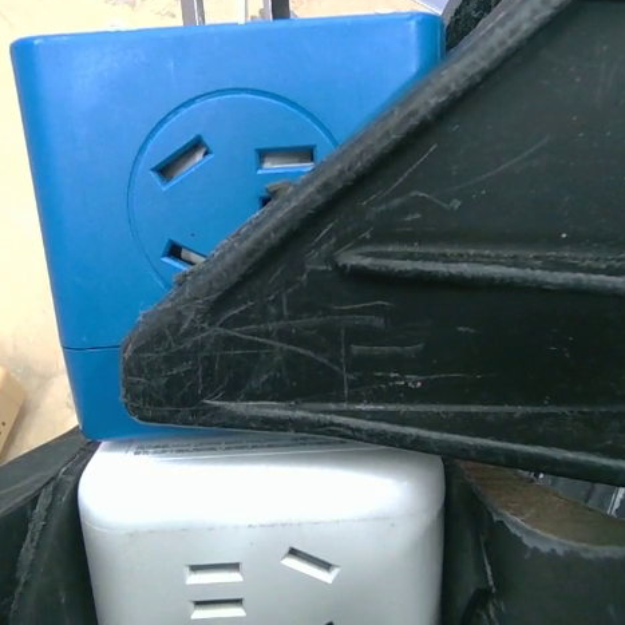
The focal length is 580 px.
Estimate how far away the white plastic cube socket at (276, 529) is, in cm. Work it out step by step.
Real size ≈ 5.4 cm
Edges: (83, 529), (442, 529)
Apparent size = 442 − 83 = 359 px
Depth = focal length × real size ÷ apparent size = 580 × 5.4 ÷ 359 = 8.7 cm
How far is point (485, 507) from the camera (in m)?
0.078
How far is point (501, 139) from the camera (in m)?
0.067
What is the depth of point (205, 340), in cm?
7.4
